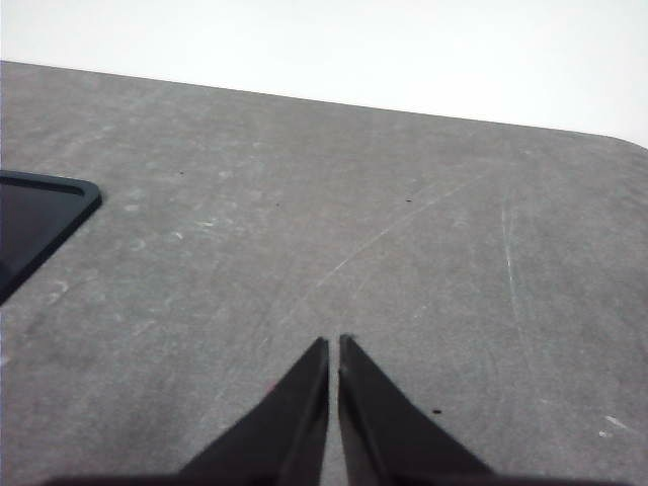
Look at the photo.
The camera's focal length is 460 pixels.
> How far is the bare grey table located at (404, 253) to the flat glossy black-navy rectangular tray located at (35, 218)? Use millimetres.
Roughly 289 mm in a straight line.
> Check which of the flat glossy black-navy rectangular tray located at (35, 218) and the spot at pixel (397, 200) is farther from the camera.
That's the spot at pixel (397, 200).
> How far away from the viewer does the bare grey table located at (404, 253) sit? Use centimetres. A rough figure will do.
Approximately 38 cm.
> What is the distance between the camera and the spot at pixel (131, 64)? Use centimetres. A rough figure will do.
I'd estimate 68 cm.
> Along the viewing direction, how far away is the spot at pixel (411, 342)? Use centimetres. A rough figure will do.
About 29 cm.
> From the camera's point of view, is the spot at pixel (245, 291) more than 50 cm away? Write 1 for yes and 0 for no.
0
